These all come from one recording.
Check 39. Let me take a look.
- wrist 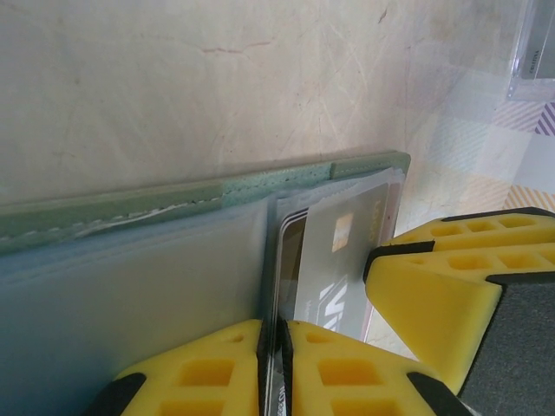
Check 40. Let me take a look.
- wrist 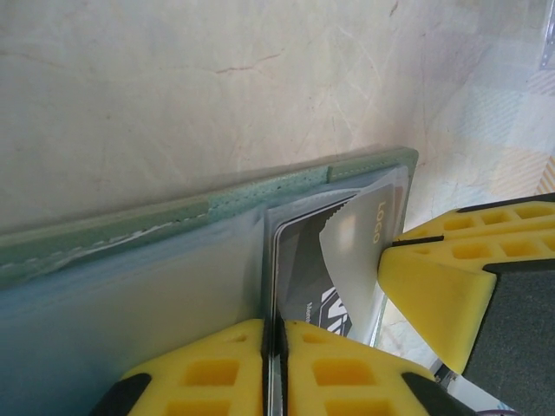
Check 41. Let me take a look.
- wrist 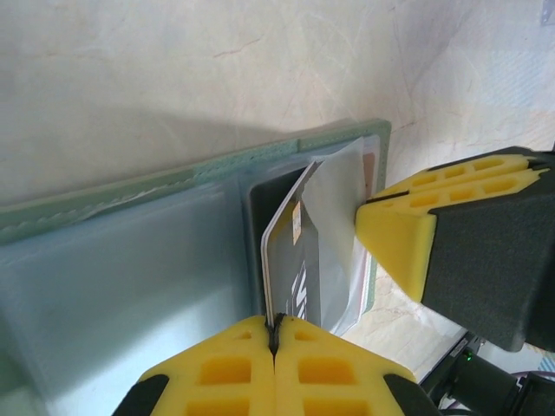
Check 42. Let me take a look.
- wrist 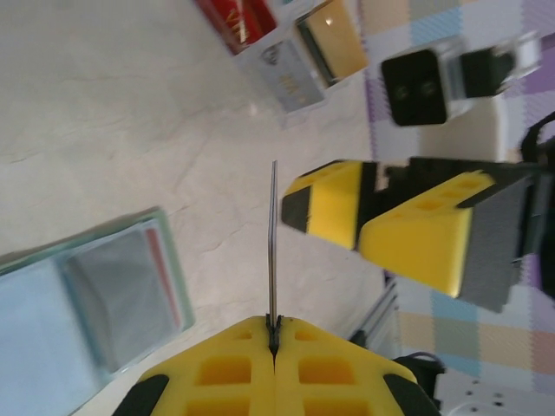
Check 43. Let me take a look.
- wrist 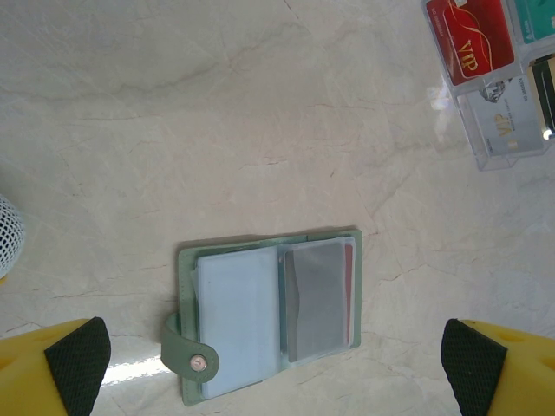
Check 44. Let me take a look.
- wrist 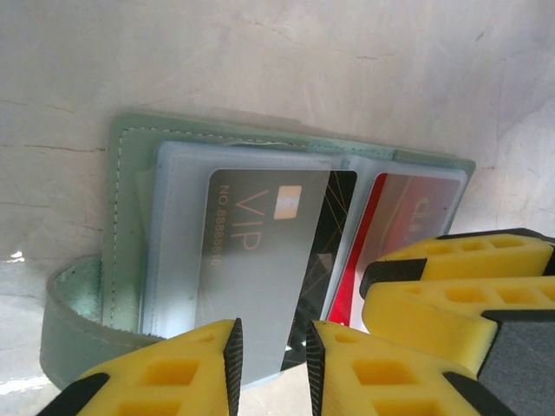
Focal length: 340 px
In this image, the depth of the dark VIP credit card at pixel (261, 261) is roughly 11.0 cm.
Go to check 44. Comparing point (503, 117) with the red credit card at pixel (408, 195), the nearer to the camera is the red credit card at pixel (408, 195).
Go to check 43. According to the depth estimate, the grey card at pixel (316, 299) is 26.1 cm from the camera.
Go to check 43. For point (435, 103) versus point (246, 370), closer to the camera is point (246, 370).
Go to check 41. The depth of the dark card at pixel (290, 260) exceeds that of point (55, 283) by 2.7 cm.
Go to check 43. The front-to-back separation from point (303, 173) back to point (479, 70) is 7.2 cm.
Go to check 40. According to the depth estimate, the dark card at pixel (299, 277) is 9.7 cm from the camera.
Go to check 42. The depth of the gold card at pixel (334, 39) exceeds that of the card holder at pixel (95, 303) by 14.3 cm.
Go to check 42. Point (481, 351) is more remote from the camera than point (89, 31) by 47.1 cm.
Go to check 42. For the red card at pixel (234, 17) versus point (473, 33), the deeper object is point (473, 33).
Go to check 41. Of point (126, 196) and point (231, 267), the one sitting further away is point (231, 267).
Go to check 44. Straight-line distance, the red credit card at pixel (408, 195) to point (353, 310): 5.5 cm.
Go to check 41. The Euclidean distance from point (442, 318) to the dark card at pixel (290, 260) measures 30.5 cm.
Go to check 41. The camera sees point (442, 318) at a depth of 34.4 cm.
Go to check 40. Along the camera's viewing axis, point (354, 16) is 8.6 cm out.
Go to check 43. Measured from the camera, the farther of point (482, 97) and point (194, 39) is point (482, 97).
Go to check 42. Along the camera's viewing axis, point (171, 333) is 27.0 cm out.
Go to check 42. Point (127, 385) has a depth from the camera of 24.8 cm.
